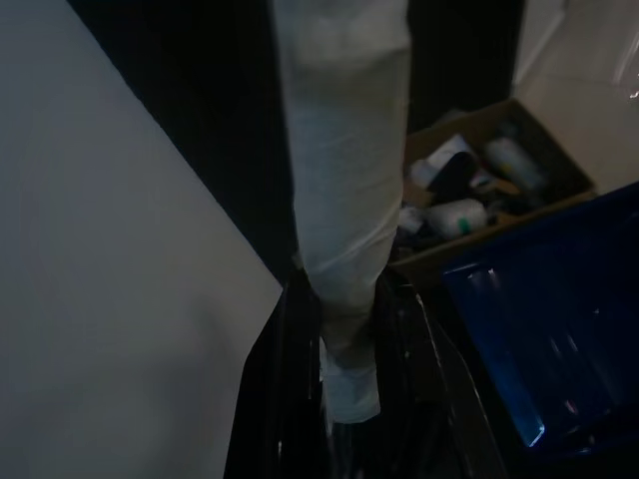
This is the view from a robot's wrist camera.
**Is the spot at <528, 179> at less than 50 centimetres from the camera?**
No

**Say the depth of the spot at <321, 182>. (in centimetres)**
~6.5 centimetres

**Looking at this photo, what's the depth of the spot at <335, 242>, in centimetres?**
~7.2 centimetres

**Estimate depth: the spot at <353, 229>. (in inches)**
~2.8 inches

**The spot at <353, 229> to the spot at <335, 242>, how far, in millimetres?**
~4 millimetres

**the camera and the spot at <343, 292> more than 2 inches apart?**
Yes

